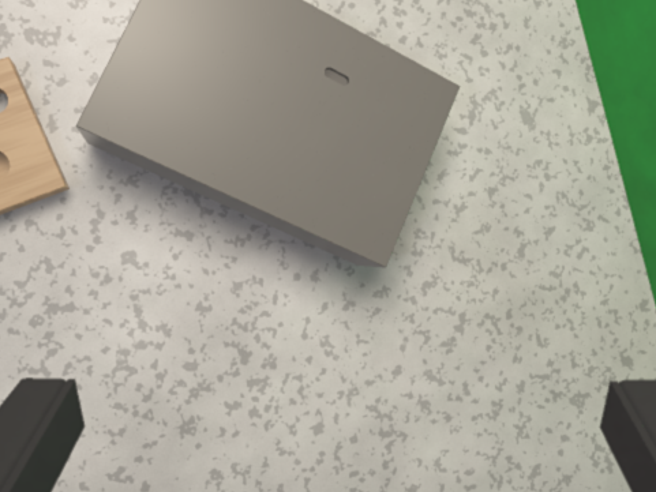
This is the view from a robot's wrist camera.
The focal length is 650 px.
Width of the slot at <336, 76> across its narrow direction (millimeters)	6
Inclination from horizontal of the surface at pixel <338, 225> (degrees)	0
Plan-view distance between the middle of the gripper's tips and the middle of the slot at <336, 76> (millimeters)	134
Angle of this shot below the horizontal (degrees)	76
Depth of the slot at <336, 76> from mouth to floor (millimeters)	4
